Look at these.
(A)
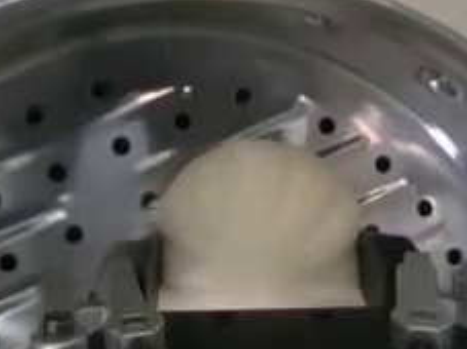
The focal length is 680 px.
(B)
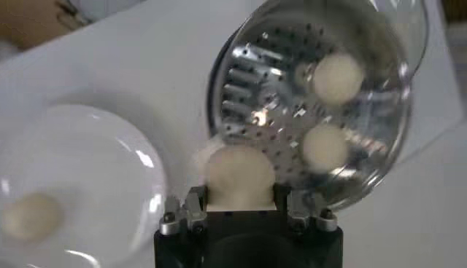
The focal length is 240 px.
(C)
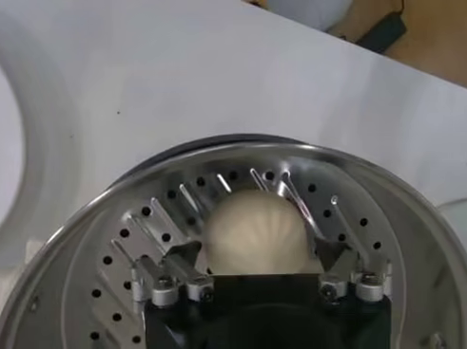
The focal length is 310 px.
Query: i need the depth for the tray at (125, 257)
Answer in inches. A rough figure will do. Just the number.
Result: 9
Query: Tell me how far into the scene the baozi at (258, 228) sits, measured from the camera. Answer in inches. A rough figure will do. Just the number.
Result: 9
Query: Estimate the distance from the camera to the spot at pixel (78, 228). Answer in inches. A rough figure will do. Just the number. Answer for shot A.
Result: 10
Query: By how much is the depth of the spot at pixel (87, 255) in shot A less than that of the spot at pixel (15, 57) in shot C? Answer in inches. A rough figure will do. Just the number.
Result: 4
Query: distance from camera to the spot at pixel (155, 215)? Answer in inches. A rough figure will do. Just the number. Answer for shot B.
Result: 19
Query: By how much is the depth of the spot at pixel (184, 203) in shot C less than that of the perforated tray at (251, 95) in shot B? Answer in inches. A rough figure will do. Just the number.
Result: 5
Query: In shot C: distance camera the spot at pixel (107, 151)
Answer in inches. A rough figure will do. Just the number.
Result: 15
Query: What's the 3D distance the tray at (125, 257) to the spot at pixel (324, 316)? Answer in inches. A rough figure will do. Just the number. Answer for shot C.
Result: 6
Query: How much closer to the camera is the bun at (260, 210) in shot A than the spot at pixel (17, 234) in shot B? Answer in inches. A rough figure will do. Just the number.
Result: 6
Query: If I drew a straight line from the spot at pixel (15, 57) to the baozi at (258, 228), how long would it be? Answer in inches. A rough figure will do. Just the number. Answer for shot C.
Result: 13
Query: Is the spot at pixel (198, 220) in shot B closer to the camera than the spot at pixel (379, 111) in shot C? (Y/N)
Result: Y.
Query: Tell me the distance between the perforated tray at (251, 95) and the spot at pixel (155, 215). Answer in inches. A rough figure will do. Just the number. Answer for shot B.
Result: 12
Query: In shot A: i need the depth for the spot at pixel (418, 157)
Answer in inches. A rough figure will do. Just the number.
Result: 10
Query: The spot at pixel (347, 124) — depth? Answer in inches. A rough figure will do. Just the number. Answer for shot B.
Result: 16
